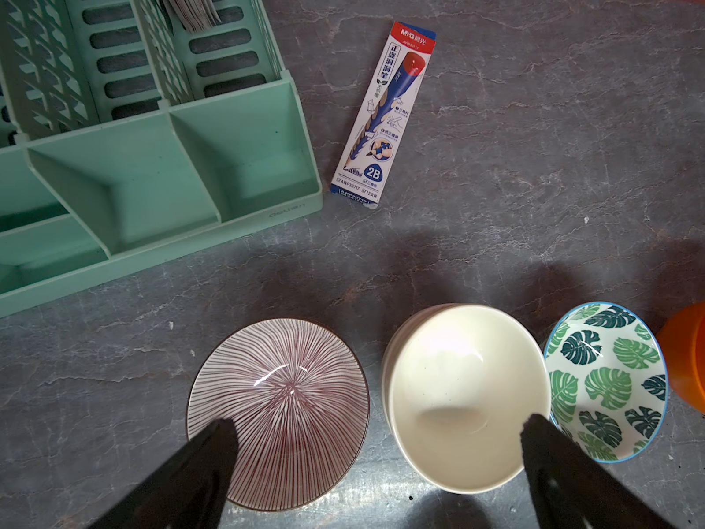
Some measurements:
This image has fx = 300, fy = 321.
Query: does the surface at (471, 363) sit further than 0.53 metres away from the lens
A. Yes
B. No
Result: B.
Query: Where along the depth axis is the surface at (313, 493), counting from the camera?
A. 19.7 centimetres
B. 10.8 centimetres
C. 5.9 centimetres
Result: A.
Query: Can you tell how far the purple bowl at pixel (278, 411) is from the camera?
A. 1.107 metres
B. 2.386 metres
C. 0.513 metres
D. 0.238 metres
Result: D.
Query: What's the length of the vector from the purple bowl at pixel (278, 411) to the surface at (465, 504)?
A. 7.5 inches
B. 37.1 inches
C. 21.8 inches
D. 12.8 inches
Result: A.
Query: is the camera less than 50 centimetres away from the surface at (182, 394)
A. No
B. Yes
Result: B.
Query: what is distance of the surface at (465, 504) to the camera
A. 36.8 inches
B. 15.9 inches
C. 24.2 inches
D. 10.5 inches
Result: D.
